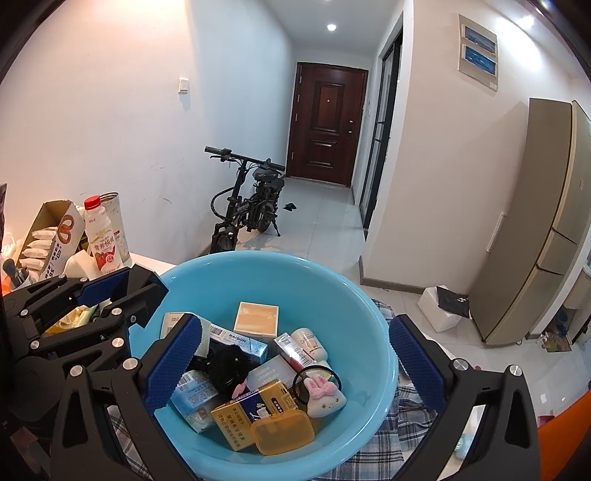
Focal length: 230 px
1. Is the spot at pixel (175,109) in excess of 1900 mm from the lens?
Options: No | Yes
No
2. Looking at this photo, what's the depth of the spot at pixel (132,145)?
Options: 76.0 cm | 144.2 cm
76.0 cm
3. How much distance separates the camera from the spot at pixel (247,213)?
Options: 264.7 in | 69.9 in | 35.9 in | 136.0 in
69.9 in
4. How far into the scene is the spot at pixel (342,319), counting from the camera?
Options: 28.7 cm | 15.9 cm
28.7 cm
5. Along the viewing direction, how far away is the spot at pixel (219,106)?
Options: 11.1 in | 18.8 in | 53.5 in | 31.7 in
53.5 in
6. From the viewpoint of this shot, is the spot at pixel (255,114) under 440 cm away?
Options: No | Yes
Yes
